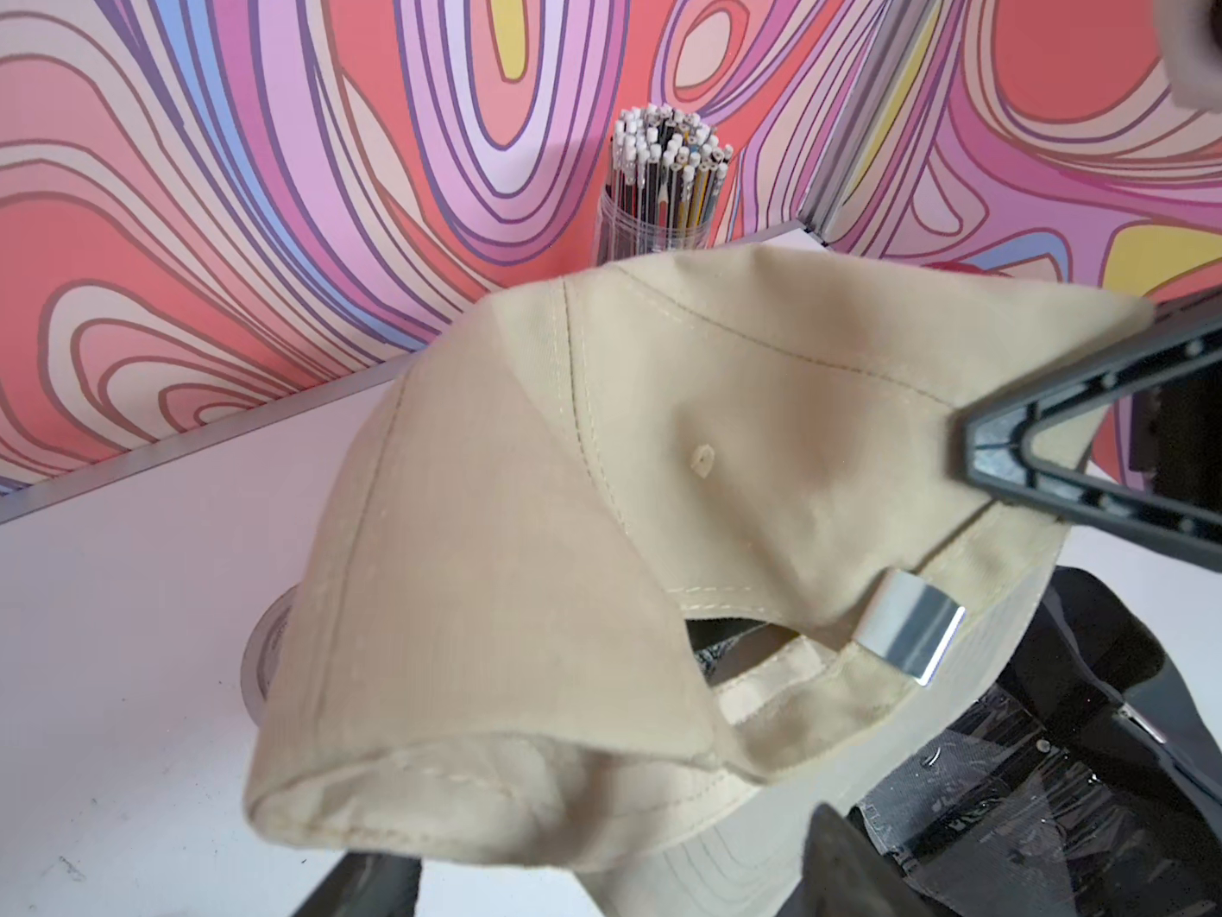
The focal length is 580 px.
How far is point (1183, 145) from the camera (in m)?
0.492
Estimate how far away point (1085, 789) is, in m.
0.331
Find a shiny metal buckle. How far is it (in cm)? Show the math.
Location: (907, 638)
Endpoints: (886, 662), (932, 586)
Size in the image = √((932 − 886)² + (662 − 586)²) = 89 px
Actual size ≈ 2.1 cm
Distance from the camera = focal length × actual size / size in the image = 580 × 2.1 / 89 = 13.7 cm
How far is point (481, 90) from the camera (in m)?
0.411
